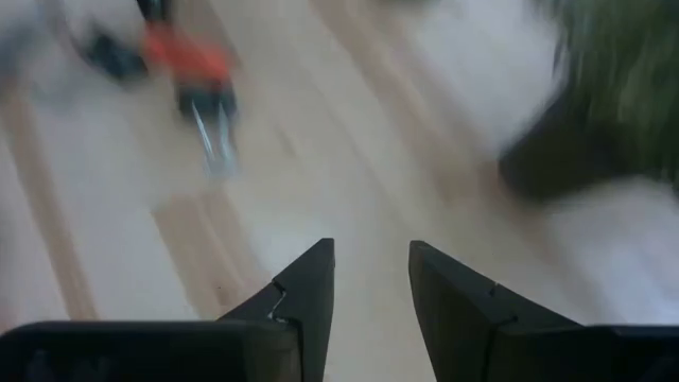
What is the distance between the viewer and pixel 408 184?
0.241 meters

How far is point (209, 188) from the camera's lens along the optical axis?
0.618ft

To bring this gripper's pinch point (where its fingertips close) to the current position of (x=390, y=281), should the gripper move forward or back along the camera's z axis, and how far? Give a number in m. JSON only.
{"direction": "forward", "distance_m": 0.093}

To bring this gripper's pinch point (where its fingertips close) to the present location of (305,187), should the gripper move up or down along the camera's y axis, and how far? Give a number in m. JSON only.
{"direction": "up", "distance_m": 0.022}

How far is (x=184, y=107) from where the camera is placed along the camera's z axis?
0.193 m

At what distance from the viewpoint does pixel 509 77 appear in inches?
13.92

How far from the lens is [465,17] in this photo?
0.378 metres

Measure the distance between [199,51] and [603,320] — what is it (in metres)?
0.340

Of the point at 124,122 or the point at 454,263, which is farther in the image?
the point at 124,122

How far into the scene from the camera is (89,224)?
0.160 meters

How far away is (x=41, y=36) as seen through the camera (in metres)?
0.193

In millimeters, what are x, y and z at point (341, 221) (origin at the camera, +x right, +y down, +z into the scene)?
(0, 17, 209)

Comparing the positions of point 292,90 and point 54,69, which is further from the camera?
point 292,90

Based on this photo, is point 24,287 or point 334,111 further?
point 334,111

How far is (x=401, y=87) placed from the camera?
0.932 ft

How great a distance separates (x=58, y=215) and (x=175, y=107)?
0.082 meters

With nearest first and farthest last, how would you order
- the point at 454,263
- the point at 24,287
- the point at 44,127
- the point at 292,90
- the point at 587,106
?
1. the point at 454,263
2. the point at 24,287
3. the point at 44,127
4. the point at 587,106
5. the point at 292,90

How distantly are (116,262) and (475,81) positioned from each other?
1.051 feet

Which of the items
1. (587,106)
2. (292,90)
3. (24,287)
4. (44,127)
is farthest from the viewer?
(292,90)

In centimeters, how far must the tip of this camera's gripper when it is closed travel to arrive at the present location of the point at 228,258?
9.6

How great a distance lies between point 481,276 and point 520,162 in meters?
0.220

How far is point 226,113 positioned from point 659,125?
0.755ft

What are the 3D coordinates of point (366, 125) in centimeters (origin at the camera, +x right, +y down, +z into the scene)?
(1.9, -4.9, 25.1)

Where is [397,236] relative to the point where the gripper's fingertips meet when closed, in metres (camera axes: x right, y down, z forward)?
(0.025, 0.009, 0.109)

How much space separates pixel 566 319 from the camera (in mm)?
60

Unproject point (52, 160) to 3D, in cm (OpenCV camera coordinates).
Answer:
(-14.1, -1.6, 16.6)

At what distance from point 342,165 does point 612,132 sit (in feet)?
0.512
